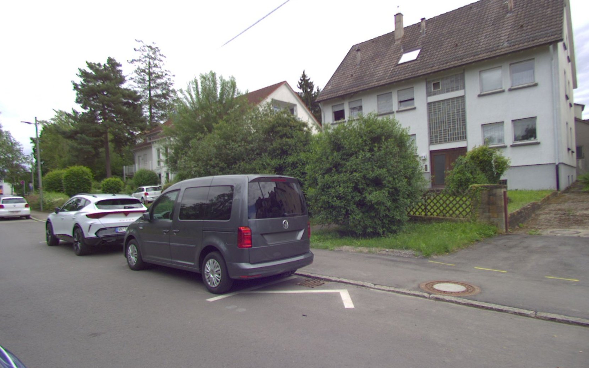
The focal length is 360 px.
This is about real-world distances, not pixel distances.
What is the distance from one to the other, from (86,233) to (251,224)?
18.3ft

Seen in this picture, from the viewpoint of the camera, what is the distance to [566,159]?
1739 centimetres

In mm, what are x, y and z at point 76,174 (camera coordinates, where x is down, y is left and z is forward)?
(-775, 18633, 30464)

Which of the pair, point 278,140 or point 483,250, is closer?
point 483,250

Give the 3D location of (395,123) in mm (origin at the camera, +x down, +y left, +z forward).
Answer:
(-1589, -2738, 9618)

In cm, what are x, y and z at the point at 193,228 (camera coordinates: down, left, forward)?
(67, 159, 557)

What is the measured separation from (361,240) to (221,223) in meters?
4.37

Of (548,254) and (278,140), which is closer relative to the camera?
(548,254)

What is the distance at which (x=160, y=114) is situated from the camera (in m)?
56.2

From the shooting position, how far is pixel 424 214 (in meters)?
11.4

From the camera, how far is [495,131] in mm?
18748

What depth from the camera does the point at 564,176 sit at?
16.7 meters

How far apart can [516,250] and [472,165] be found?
917 cm

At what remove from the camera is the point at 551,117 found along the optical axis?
669 inches

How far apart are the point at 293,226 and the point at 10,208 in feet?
78.8

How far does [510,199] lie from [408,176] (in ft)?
9.38

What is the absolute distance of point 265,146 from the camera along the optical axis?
13.4 metres

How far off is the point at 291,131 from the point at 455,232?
689cm

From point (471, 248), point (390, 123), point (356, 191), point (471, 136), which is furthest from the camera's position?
point (471, 136)

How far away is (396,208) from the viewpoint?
30.3ft

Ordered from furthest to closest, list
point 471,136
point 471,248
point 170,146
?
point 170,146, point 471,136, point 471,248

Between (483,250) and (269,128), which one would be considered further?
(269,128)

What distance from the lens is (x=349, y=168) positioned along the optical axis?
9506mm
